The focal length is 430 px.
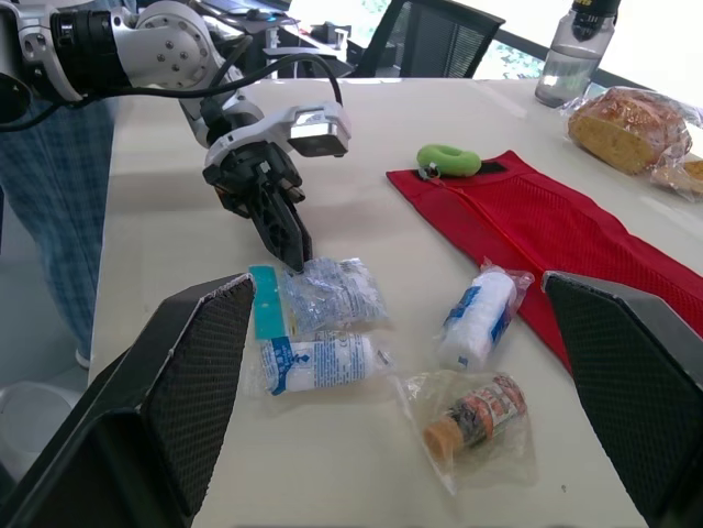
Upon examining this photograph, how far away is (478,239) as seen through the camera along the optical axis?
1.327 feet

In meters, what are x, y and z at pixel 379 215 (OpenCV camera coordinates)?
(0.025, -0.046, 0.422)

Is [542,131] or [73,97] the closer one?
[73,97]

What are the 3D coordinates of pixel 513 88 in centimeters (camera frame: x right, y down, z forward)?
(30.4, -33.0, 82.0)

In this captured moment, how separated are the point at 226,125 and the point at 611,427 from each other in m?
0.352

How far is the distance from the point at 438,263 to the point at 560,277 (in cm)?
28.1

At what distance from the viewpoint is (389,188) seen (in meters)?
0.465

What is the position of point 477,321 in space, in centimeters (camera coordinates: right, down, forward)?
(8.3, 3.9, 29.1)

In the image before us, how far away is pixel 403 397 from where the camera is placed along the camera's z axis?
0.881 feet

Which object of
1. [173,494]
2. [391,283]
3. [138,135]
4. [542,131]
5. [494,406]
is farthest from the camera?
[542,131]

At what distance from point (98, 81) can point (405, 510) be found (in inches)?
14.31

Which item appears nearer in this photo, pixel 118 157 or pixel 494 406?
pixel 494 406

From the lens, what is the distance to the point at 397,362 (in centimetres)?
28.7

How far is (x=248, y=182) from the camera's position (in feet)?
1.109

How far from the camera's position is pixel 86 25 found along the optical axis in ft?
1.015

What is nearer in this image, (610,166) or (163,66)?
(163,66)

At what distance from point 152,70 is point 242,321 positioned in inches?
12.40

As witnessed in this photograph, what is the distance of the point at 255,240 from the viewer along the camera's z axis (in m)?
0.365

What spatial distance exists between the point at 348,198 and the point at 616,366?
376 mm

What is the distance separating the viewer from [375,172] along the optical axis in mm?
488

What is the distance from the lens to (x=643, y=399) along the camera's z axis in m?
0.068

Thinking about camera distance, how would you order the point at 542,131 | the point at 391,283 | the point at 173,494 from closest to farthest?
1. the point at 173,494
2. the point at 391,283
3. the point at 542,131

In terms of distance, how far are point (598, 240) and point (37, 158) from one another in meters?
0.806
